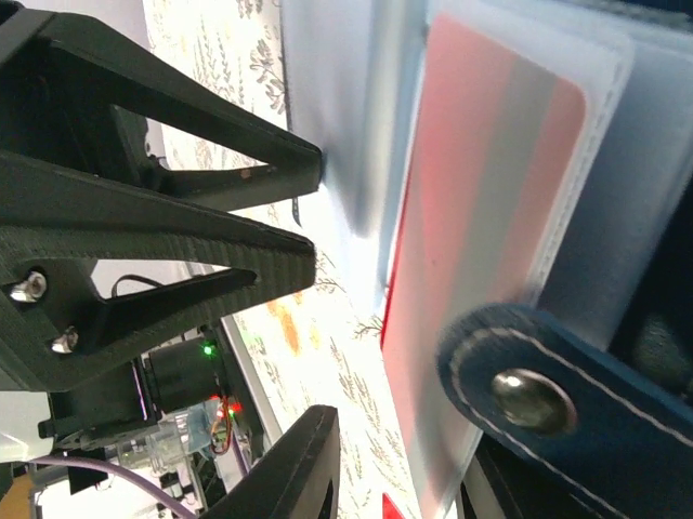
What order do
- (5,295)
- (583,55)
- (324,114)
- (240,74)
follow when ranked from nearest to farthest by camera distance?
1. (583,55)
2. (5,295)
3. (324,114)
4. (240,74)

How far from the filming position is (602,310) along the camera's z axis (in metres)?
0.068

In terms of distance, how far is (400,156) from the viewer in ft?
0.380

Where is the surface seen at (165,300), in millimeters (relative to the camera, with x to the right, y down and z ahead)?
(-48, 11, 130)

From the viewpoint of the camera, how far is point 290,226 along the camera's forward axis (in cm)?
22.6

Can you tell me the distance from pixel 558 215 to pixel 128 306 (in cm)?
11.4

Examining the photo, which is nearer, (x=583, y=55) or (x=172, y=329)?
(x=583, y=55)

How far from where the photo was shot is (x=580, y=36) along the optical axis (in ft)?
0.200

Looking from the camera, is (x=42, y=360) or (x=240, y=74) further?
(x=240, y=74)

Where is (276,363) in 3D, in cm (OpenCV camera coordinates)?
(-4.6, 7.0, 31.5)

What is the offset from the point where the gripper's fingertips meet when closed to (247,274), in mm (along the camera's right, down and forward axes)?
(-37, -31, 31)

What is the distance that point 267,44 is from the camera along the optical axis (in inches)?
7.75

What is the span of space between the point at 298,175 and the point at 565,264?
3.97 inches

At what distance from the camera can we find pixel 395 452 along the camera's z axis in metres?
0.173

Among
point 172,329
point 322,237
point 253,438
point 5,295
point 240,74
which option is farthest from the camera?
point 253,438

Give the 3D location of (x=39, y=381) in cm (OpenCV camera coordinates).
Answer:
(-7.9, 3.2, 12.8)

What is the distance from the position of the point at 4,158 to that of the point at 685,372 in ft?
0.414

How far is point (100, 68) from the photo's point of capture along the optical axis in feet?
0.431

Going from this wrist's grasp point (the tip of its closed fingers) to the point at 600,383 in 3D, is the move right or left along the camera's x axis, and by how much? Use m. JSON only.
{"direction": "right", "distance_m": 0.018}

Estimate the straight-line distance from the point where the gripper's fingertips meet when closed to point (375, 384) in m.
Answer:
0.082

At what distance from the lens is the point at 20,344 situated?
11.8 cm

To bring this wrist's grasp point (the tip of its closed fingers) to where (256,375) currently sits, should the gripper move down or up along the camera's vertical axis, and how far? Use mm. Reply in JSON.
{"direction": "down", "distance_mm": 64}

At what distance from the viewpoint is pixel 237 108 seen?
0.142 meters

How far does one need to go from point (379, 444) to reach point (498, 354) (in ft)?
0.464

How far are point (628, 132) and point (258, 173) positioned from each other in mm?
118

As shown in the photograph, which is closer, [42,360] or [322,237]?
[42,360]
